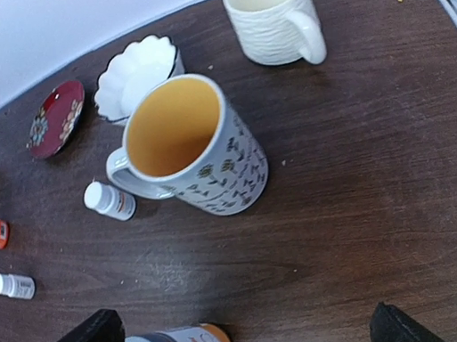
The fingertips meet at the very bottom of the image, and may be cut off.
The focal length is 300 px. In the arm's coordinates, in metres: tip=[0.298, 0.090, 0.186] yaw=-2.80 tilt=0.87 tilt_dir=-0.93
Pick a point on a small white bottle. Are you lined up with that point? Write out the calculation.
Small white bottle: pixel (104, 199)
Where the gripper would land if lowered vertically: (314, 303)
Error right in the image ~ -0.204 m
Error up in the image ~ 0.104 m
Image right, in the arm's axes = (cos(yaw), sin(yaw)) = (cos(-2.80), sin(-2.80)) = (-0.942, -0.335)
Image up, in the arm's axes = (-sin(yaw), cos(yaw)) = (0.335, -0.942)
Move = error right * image right + error up * image up = -0.204 * (-0.942, -0.335) + 0.104 * (0.335, -0.942) = (0.227, -0.030) m
Target = tip + move = (0.298, 0.090) + (0.227, -0.030) = (0.525, 0.060) m
Distance to move = sqrt(0.227**2 + (-0.030)**2) = 0.229 m
Lined up (within 0.02 m)? 0.229 >= 0.02, so no
